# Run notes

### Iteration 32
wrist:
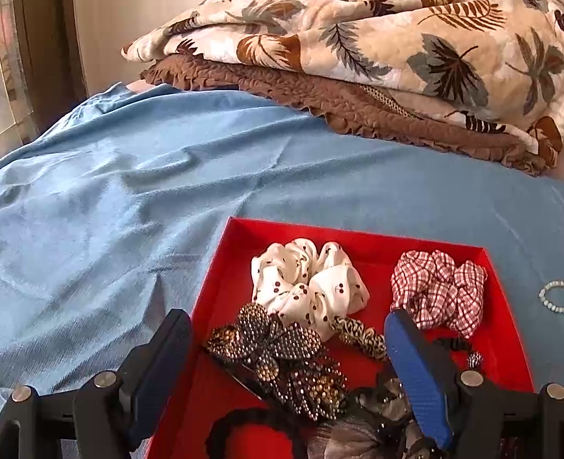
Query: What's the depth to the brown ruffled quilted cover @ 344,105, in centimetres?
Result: 49.7
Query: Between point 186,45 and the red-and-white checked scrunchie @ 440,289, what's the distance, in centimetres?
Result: 60.7
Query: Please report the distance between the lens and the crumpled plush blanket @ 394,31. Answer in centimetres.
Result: 41.4

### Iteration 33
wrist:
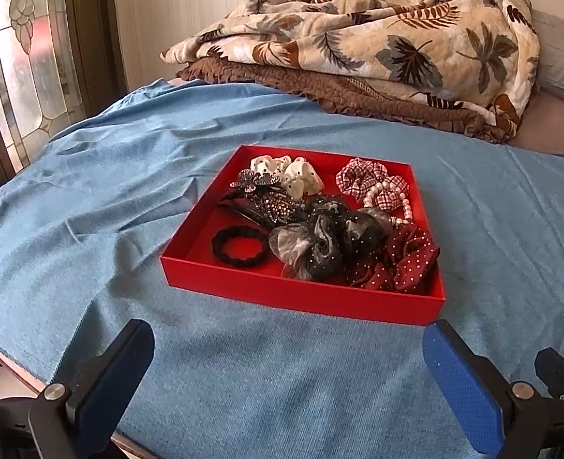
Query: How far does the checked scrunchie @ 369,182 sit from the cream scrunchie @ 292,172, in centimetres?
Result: 9.3
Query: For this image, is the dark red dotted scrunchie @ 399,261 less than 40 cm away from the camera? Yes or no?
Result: yes
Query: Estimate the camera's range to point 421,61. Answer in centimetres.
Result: 53.4
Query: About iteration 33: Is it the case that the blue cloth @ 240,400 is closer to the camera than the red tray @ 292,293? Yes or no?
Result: yes
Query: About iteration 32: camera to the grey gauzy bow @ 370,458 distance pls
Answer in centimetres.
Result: 12.4
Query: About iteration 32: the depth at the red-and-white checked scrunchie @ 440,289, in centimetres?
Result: 21.6
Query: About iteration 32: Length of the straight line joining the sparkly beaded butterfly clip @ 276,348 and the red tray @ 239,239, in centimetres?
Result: 13.1
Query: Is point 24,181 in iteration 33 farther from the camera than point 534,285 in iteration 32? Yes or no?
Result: yes
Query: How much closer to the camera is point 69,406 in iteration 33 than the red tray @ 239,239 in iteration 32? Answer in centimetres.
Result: 21.6
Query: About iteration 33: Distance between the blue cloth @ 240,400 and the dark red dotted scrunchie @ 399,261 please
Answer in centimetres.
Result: 17.3
